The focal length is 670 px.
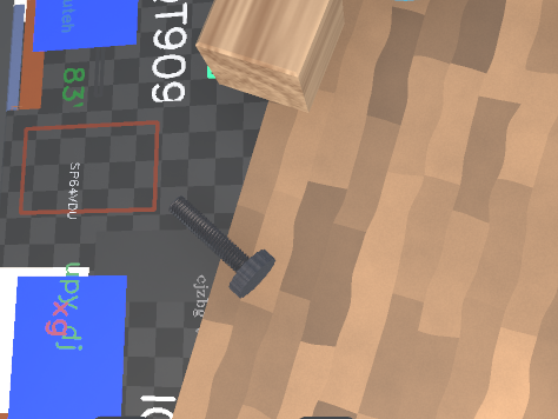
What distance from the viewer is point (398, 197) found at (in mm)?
311

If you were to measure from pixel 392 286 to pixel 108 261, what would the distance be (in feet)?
0.451

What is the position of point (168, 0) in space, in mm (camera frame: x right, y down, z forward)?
(-57, -109, 348)

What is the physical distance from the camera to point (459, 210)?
30.6cm

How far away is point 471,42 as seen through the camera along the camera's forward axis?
320mm

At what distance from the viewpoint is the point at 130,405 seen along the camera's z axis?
31.1 cm

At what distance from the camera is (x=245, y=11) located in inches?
11.32

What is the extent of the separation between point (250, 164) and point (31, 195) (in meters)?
0.115

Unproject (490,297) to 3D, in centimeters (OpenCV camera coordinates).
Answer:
(9.3, 3.9, 29.7)

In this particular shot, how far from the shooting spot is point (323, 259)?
0.311 meters

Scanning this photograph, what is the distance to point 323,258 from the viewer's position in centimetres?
31.1

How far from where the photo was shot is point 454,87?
0.317 meters
